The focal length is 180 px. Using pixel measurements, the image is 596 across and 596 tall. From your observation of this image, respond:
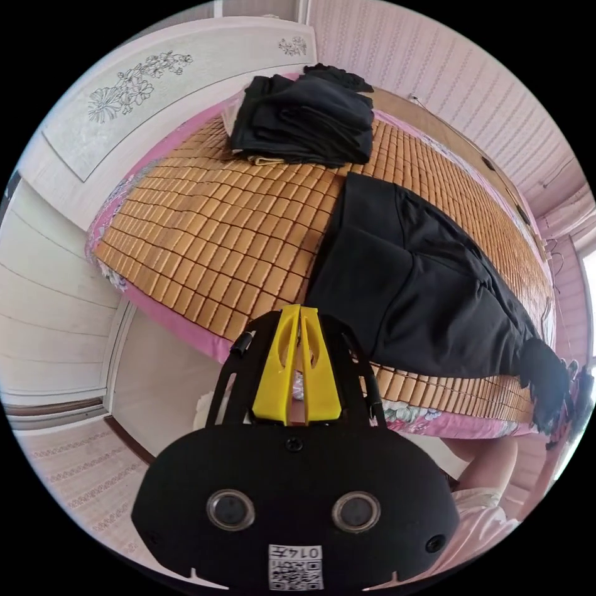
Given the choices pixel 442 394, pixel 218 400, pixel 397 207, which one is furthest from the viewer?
pixel 397 207

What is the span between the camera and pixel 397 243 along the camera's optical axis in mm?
270

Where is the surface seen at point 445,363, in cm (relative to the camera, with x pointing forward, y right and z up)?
(22.3, 25.1, -11.0)

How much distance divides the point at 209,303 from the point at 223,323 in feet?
0.127

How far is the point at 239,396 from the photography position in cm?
6.3

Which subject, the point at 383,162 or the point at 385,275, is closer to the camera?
the point at 385,275

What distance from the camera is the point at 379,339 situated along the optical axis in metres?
0.231

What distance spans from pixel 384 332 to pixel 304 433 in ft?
0.735

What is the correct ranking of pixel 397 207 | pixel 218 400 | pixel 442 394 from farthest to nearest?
1. pixel 397 207
2. pixel 442 394
3. pixel 218 400

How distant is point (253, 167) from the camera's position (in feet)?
1.014

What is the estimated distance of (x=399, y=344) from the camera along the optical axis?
23.0 cm

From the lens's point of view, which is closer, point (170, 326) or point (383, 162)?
point (170, 326)

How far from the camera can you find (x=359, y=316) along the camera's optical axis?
0.237 meters

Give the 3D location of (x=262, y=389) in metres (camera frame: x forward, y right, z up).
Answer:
(0.066, -0.015, -0.038)

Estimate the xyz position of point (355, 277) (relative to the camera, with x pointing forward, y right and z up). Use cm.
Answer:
(25.0, 8.5, 3.1)

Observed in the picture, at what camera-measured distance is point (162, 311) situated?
0.793 feet

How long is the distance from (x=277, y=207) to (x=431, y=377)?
1.283 ft

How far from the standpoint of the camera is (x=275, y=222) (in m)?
0.274

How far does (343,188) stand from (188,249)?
304mm

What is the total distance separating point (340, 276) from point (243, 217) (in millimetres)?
188

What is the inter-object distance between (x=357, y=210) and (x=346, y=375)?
0.296m

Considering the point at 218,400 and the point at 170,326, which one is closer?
the point at 218,400

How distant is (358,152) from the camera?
275 mm
